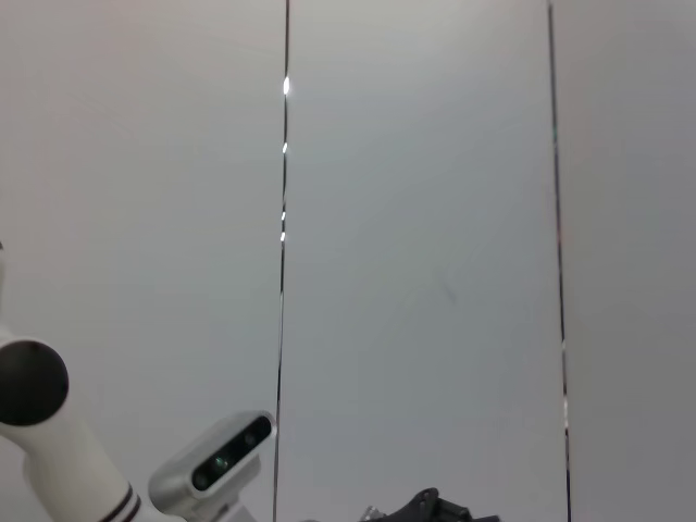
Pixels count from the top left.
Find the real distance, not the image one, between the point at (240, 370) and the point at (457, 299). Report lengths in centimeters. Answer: Measured point to point, the point at (240, 370) and the point at (457, 299) are 31.5 cm apart.
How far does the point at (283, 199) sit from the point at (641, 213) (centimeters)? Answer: The point at (641, 213) and the point at (283, 199) are 48.3 cm apart.
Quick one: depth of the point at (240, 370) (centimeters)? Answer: The photo places the point at (240, 370) at a depth of 86.6 cm.
